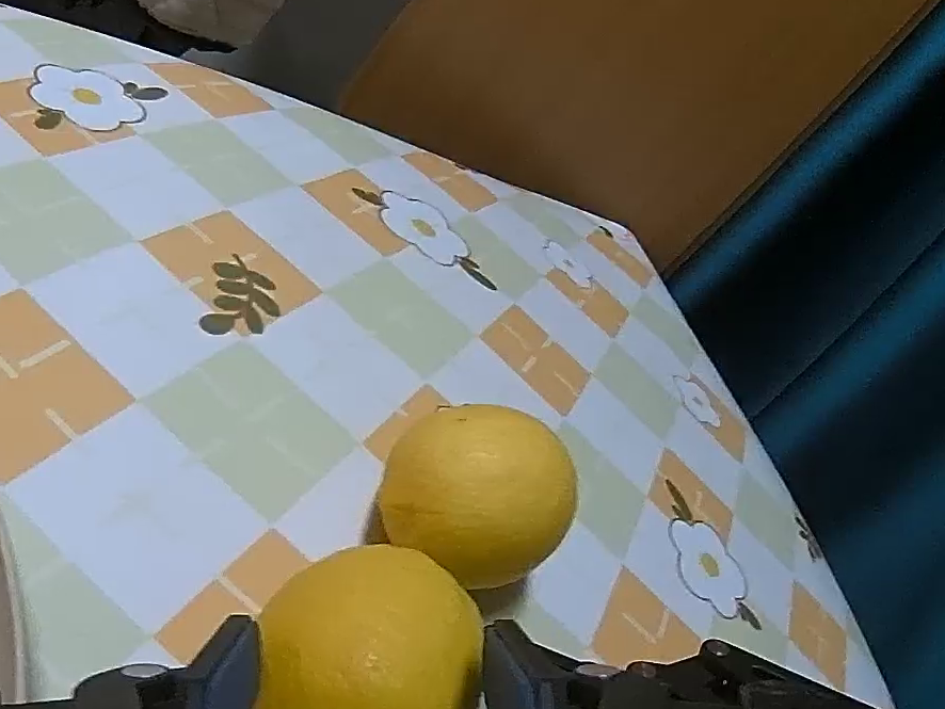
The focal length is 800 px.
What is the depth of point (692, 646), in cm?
31.3
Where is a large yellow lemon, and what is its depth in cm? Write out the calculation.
Position in the image: (477, 488)
Opposite edges: (397, 440), (561, 539)
Size in pixels = sqrt((561 - 397)^2 + (539 - 440)^2) = 192 px
Real size ≈ 5.8 cm
Depth = focal length * real size / size in pixels = 800 * 5.8 / 192 = 24.2 cm
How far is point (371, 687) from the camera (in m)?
0.151
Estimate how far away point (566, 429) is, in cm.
35.8
